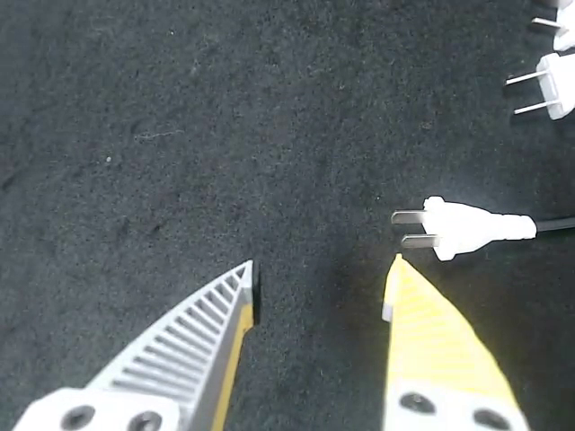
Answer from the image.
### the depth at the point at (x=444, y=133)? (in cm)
about 16.6 centimeters

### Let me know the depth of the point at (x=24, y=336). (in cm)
about 16.8 centimeters

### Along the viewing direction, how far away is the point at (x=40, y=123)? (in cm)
about 17.6 centimeters

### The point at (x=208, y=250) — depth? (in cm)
about 16.7 centimeters

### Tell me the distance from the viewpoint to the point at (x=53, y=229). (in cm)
about 17.2 centimeters

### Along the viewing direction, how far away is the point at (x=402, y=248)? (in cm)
about 16.3 centimeters

